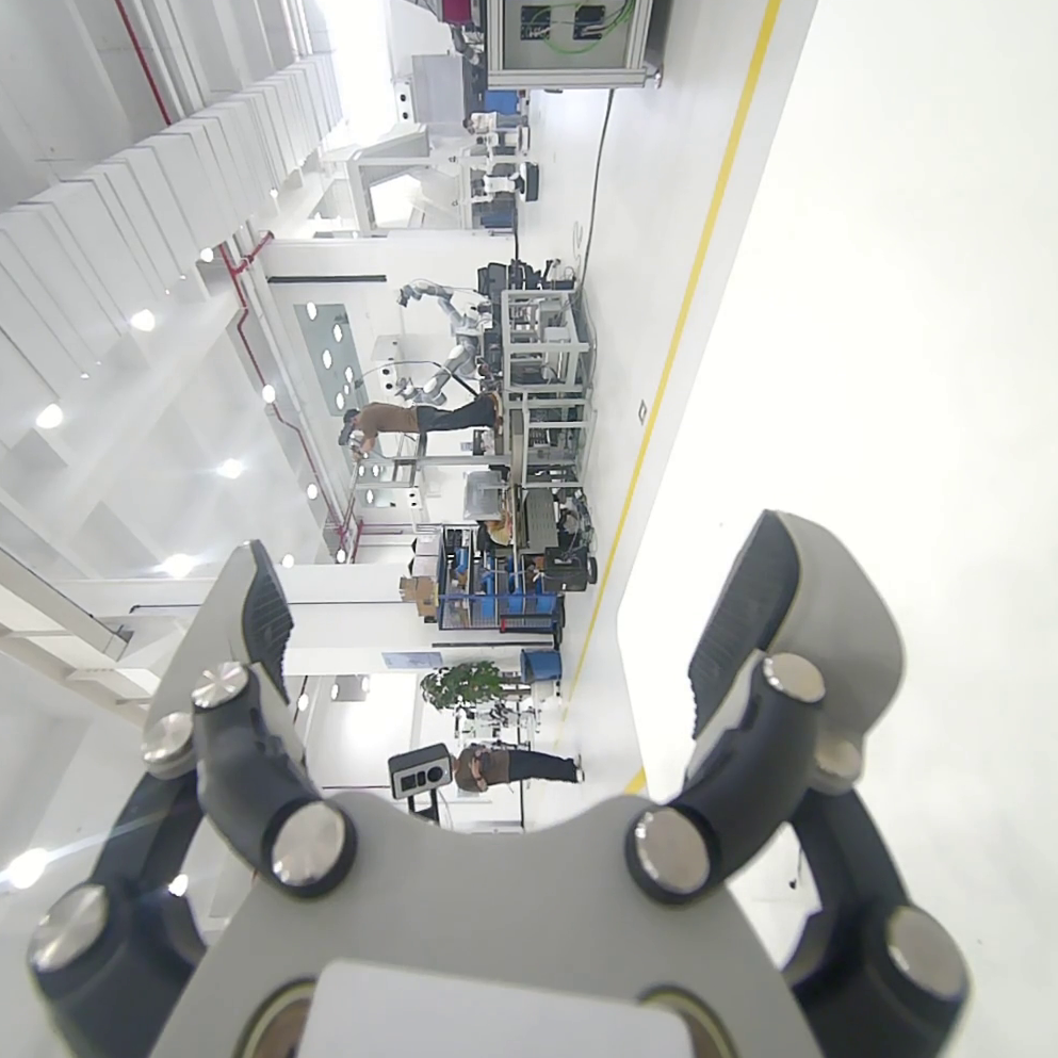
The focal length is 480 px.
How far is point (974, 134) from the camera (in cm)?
24.9
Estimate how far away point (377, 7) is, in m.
5.04
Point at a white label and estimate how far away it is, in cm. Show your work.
Location: (390, 1037)
Endpoints: (304, 1035), (688, 1035)
Apparent size = 688 − 304 = 384 px
True size ≈ 3.7 cm
Depth = focal length × true size ÷ apparent size = 480 × 3.7 ÷ 384 = 4.6 cm
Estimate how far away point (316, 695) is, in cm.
670.4
